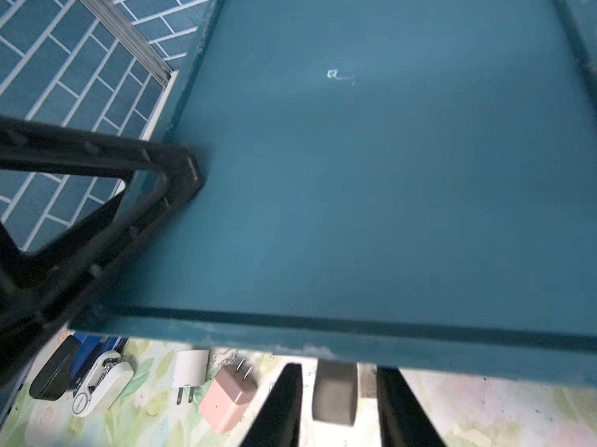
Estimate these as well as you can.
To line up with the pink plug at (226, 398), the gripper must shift left.
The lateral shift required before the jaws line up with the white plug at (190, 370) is 6.2in to the left.
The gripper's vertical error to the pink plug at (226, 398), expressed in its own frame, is 7.2in down.
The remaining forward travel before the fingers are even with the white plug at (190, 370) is 5.0in.
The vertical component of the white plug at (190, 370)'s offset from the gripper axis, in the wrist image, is 7.1in down.
